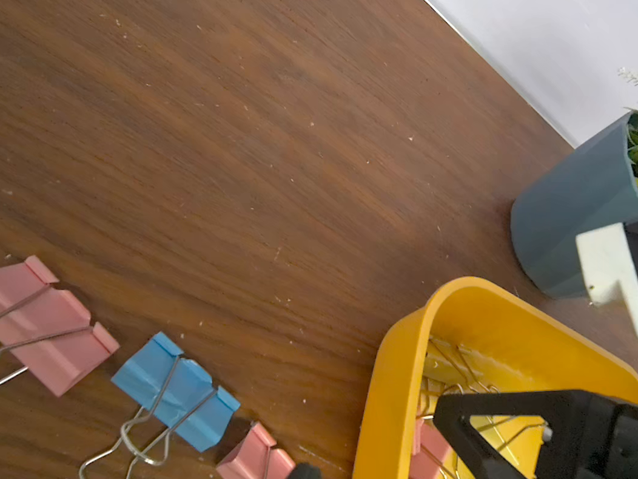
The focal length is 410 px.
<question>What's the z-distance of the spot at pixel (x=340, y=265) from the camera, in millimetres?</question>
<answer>274 millimetres</answer>
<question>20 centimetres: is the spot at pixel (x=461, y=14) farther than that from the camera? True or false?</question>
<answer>true</answer>
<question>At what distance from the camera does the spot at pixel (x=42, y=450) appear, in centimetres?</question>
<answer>19.0 centimetres</answer>
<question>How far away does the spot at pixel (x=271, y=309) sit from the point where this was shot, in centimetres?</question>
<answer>24.6 centimetres</answer>
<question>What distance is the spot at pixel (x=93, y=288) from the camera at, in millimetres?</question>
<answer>215 millimetres</answer>
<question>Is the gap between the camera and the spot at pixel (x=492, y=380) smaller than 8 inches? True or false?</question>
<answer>false</answer>
